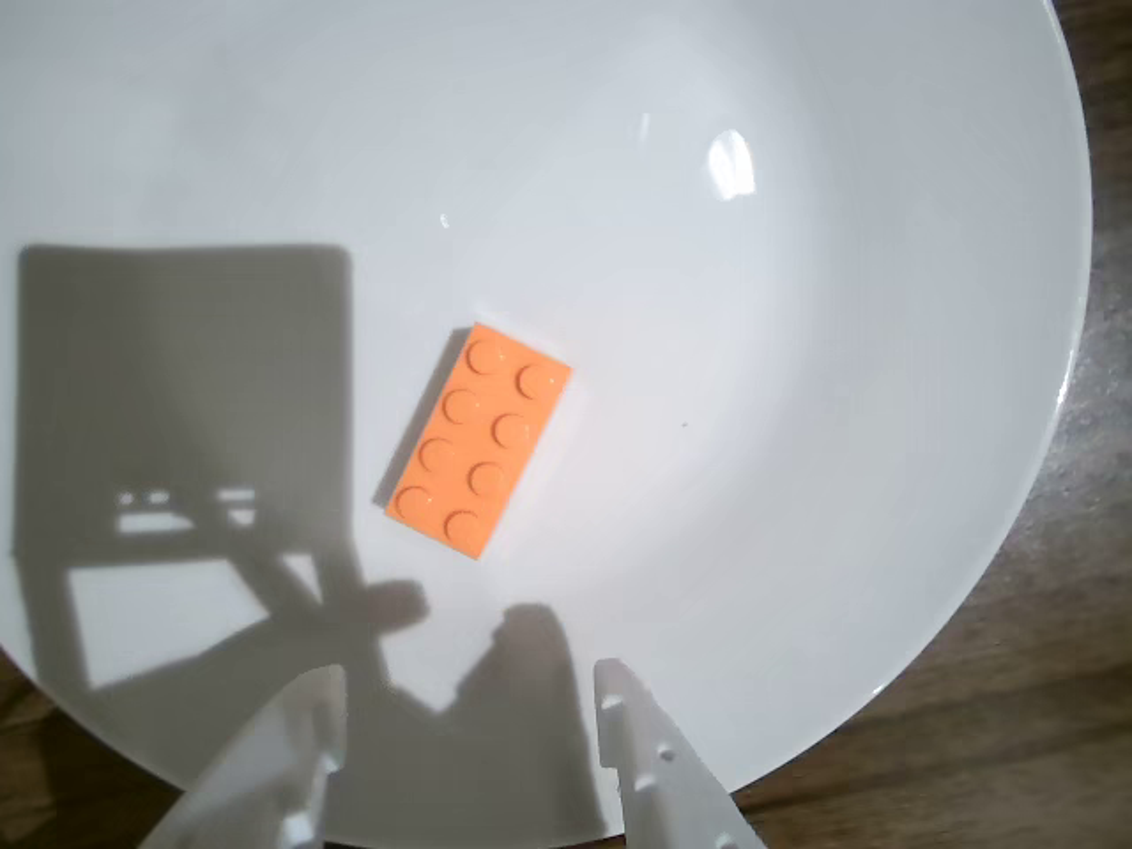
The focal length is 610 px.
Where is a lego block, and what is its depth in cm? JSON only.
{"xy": [483, 439], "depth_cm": 10.7}
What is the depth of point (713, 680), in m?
0.102
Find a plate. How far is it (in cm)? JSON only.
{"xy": [849, 354], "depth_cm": 10.8}
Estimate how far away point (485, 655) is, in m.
0.109
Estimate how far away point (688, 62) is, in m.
0.115
